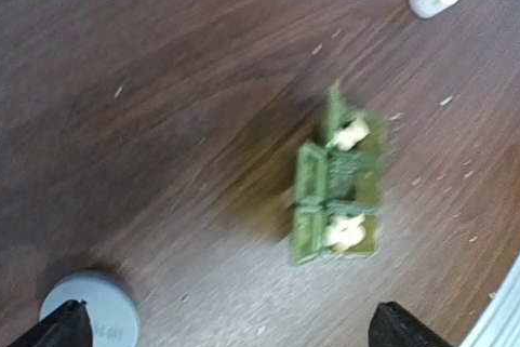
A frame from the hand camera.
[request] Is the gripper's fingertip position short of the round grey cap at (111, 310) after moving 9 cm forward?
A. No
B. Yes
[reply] A.
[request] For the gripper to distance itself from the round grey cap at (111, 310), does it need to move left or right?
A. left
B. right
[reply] B.
